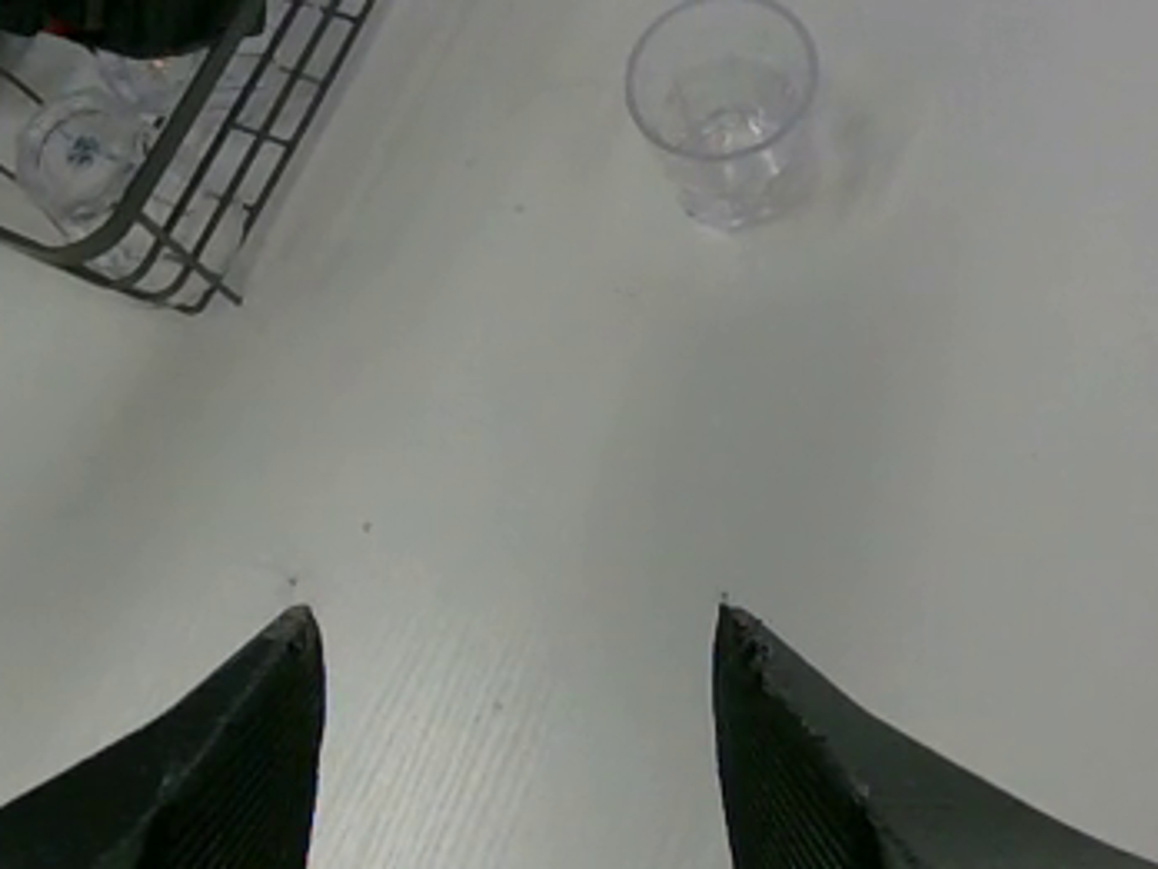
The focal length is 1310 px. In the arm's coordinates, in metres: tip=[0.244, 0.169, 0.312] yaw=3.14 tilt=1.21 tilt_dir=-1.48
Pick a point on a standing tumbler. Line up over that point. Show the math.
Standing tumbler: pixel (723, 104)
Where the gripper would land: (731, 809)
Error right in the picture ~ 0.013 m
Error up in the picture ~ 0.254 m
Picture right, in the arm's axes = (cos(yaw), sin(yaw)) = (cos(3.14), sin(3.14)) = (-1.000, 0.002)
Picture up, in the arm's axes = (-sin(yaw), cos(yaw)) = (-0.002, -1.000)
Move = error right * picture right + error up * picture up = 0.013 * (-1.000, 0.002) + 0.254 * (-0.002, -1.000) = (-0.014, -0.254) m
Target = tip + move = (0.244, 0.169) + (-0.014, -0.254) = (0.230, -0.085) m
Length of the move = sqrt((-0.014)**2 + (-0.254)**2) = 0.254 m
Lined up already (within 0.02 m)? 0.254 >= 0.02, so no
